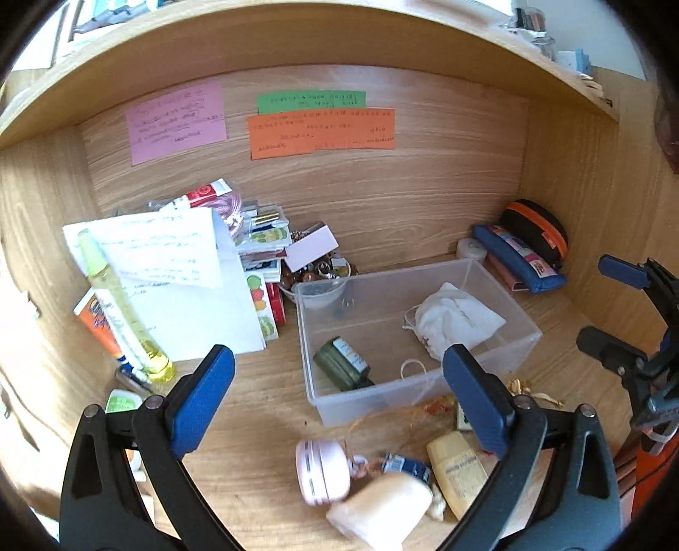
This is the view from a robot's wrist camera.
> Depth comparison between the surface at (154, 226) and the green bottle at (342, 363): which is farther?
green bottle at (342, 363)
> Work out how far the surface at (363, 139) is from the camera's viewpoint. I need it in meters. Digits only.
0.344
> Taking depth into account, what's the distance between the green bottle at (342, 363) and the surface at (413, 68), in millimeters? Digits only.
407
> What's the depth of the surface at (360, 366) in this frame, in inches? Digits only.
10.1
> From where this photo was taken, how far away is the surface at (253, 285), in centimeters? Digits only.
29.5
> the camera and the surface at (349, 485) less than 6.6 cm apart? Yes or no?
no
